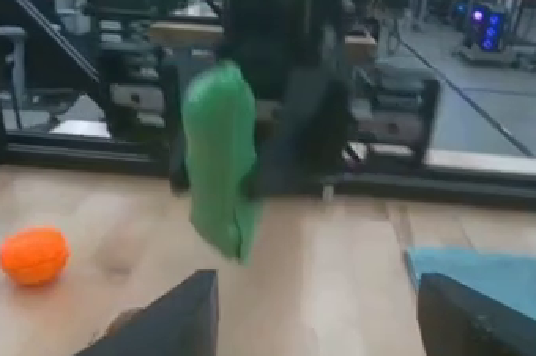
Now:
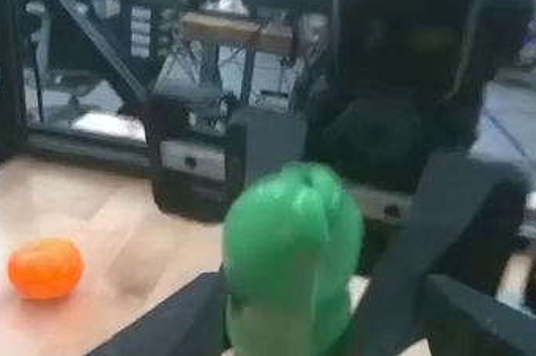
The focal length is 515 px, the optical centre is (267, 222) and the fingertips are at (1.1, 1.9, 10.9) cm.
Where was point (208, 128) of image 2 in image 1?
[147, 76]
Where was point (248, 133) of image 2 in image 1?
[179, 73]
